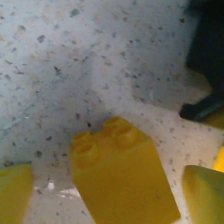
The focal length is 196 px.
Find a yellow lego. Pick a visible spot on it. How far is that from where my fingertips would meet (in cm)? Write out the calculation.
Where the fingertips would meet: pixel (106, 174), depth ≈ 9.3 cm
Yellow lego: pixel (121, 179), depth ≈ 7.1 cm
Forward = object depth - fingertip depth = 7.1 - 9.3 = -2.2 cm
Right of the fingertips ≈ 0.5 cm
Down from the fingertips ≈ -0.7 cm
Distance = √(forward² + right² + down²) = √((-2.2)² + 0.5² + (-0.7)²) = 2.4 cm
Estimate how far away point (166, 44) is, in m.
0.099
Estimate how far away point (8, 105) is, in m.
0.087
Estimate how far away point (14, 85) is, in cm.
8.6
